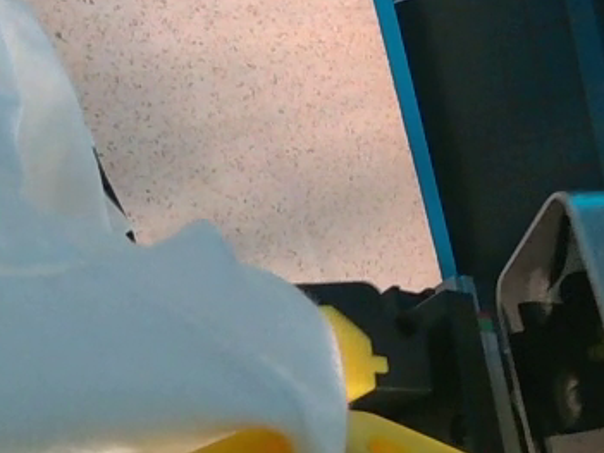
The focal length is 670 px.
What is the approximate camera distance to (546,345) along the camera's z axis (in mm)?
131

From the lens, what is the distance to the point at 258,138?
491mm

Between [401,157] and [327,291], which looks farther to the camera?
[401,157]

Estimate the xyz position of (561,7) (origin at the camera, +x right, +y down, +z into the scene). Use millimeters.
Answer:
(251, -211, 632)

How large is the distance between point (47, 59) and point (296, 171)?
0.228m

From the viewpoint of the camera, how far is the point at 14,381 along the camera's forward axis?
0.097 metres

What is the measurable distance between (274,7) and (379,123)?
0.167 m

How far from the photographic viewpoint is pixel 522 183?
0.694m

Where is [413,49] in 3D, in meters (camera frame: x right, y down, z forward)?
(0.122, -0.194, 0.724)

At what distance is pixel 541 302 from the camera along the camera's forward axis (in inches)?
5.15

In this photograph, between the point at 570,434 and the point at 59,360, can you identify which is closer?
the point at 59,360

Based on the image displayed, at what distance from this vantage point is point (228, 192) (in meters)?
0.455

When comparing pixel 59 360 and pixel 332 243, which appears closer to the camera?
pixel 59 360

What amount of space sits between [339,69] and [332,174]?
4.02 inches

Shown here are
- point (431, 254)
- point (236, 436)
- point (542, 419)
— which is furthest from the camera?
point (431, 254)

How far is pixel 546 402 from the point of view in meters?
0.133

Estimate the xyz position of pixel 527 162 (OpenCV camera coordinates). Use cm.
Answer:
(23.4, -6.6, 68.6)

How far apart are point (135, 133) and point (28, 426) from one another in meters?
0.319

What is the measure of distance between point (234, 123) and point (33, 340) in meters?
0.383

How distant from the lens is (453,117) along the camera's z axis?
71.9 cm

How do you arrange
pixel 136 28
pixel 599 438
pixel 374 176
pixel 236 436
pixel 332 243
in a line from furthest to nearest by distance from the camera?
pixel 374 176
pixel 332 243
pixel 136 28
pixel 599 438
pixel 236 436

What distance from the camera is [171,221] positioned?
1.348 feet

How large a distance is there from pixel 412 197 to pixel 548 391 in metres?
0.552
